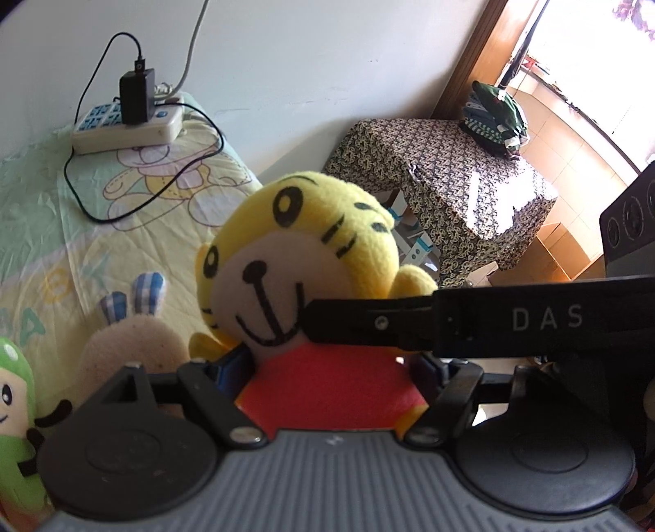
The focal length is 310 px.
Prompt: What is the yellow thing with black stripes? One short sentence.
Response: It is a plush tiger toy.

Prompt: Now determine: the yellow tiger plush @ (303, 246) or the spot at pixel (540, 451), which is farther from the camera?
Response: The yellow tiger plush @ (303, 246)

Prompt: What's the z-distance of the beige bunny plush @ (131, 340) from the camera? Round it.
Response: Approx. 13 cm

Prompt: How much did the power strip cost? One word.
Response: Unknown

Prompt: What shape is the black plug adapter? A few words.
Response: Boxy and rectangular

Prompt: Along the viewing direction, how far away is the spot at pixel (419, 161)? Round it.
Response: Approx. 71 cm

